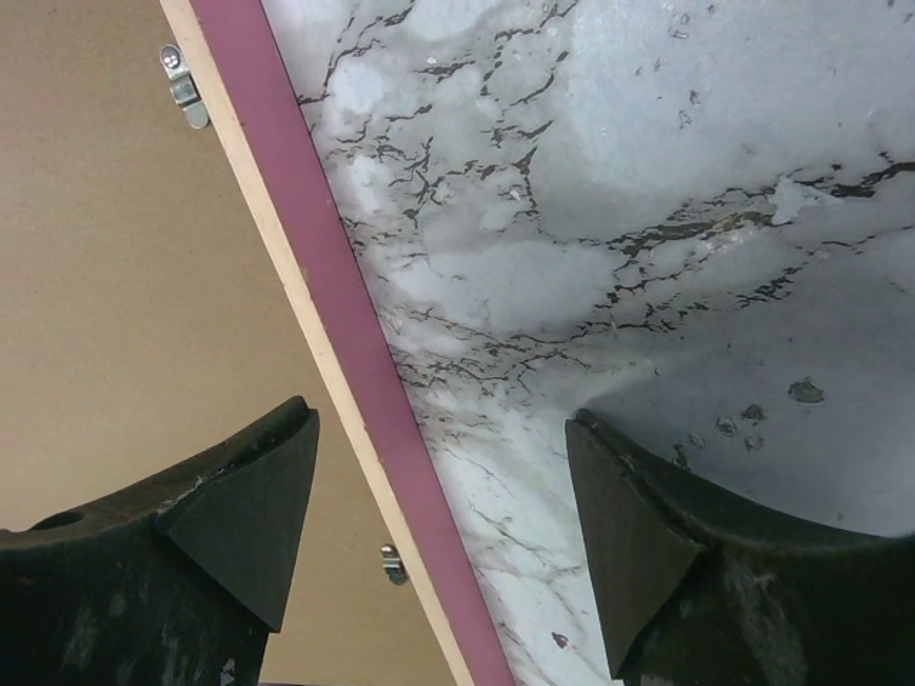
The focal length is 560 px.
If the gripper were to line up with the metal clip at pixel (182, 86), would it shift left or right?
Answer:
left
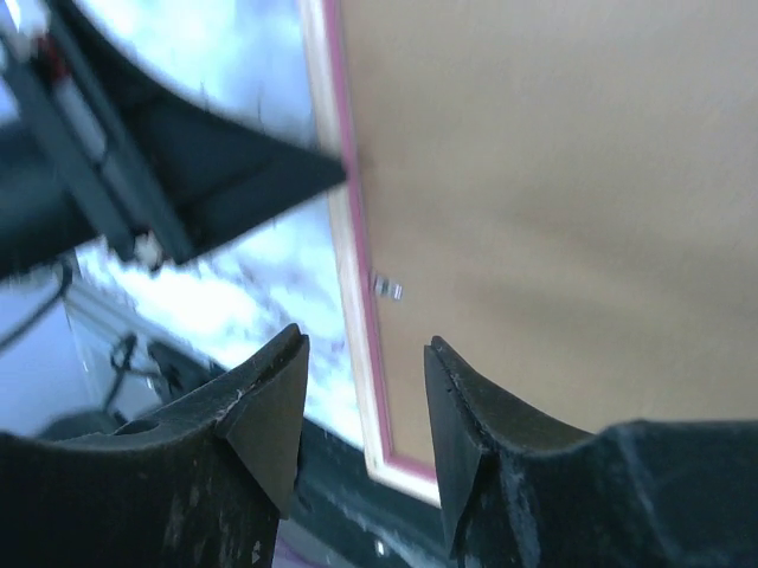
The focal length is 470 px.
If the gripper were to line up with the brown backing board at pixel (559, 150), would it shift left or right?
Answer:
right
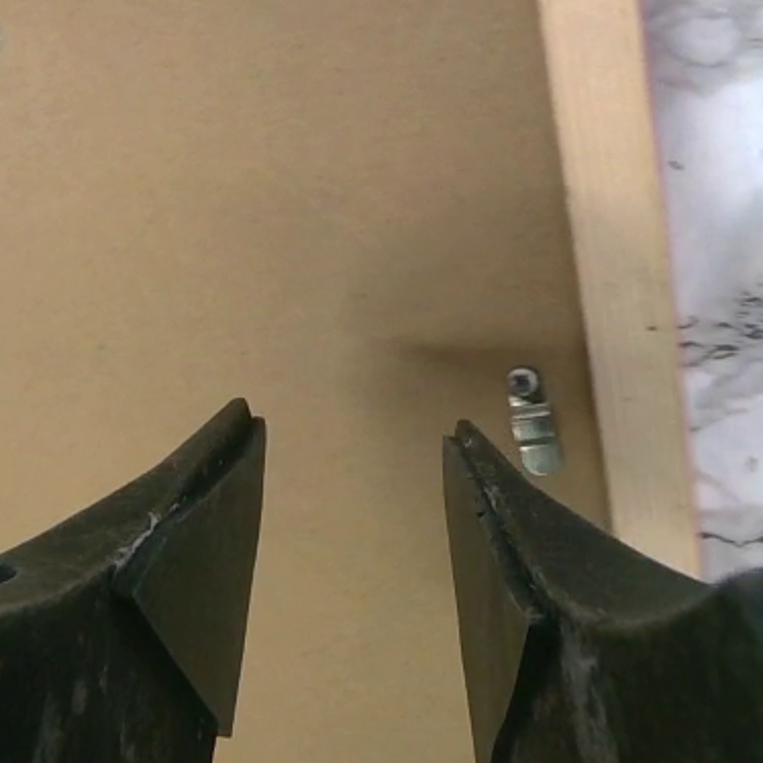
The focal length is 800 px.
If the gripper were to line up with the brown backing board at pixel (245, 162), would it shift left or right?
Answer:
left
